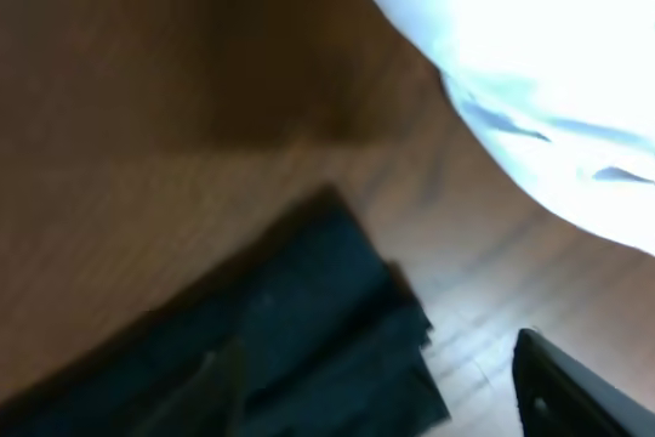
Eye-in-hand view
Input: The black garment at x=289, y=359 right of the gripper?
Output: nope
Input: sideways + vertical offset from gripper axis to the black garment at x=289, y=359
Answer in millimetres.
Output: 41 millimetres left and 62 millimetres down
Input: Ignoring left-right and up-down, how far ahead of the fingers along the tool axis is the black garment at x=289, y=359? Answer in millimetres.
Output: approx. 63 millimetres
